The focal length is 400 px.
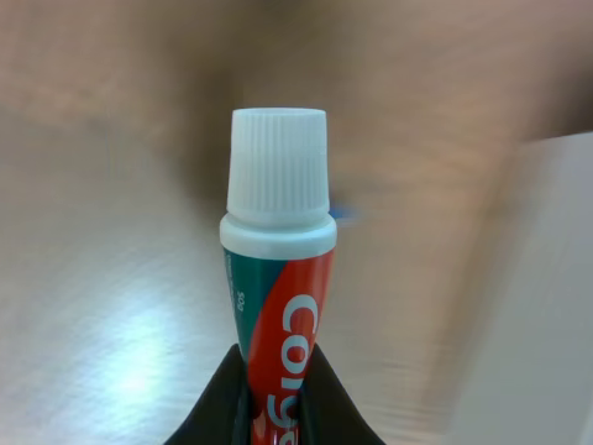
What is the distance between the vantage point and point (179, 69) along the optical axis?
0.622 ft

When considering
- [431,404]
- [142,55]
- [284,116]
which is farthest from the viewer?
[431,404]

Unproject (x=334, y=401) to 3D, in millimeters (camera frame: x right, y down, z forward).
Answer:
(6, 29, 66)

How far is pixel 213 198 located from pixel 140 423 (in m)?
0.12

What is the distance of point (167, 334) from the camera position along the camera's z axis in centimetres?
20.2

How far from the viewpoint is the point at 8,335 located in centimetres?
18.4

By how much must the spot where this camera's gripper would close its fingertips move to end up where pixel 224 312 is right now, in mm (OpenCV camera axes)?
(-30, 13, 113)

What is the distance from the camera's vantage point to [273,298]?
0.06 m

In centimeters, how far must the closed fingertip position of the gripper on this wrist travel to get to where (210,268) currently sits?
11.5

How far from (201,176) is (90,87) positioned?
0.07 meters

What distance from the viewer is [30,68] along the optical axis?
0.17 m

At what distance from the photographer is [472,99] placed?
227 millimetres

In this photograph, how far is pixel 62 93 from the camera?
0.585 feet

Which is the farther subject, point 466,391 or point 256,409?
point 466,391

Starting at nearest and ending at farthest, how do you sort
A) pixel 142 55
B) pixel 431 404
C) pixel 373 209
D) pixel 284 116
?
pixel 284 116
pixel 142 55
pixel 373 209
pixel 431 404

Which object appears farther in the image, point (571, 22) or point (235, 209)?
point (571, 22)

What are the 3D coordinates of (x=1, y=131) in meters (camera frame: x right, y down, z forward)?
(-0.136, -0.042, 0.174)

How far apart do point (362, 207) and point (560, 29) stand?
15.1cm

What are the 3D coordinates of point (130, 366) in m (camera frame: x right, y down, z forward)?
(-0.086, 0.074, 0.200)

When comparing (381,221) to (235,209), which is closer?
(235,209)

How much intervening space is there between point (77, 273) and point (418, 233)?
180mm

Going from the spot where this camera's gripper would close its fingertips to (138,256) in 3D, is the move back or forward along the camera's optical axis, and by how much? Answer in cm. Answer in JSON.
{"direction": "forward", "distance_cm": 10.0}

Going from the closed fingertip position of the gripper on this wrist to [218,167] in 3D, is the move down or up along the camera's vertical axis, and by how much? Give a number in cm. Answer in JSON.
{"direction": "up", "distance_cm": 6.2}

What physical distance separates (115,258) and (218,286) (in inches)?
2.08

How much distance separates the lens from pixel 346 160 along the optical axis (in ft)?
0.70

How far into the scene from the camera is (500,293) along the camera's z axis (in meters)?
0.25

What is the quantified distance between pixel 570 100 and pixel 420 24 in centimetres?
10.2
